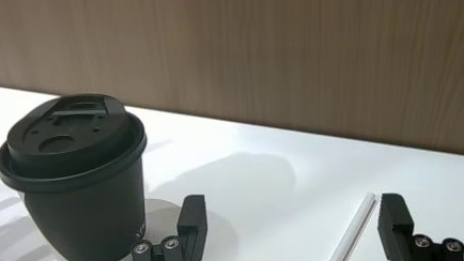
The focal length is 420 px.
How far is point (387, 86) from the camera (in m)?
0.402
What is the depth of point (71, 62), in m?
0.521
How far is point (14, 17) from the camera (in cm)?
51.6
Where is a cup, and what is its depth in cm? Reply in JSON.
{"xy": [70, 155], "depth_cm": 23.7}
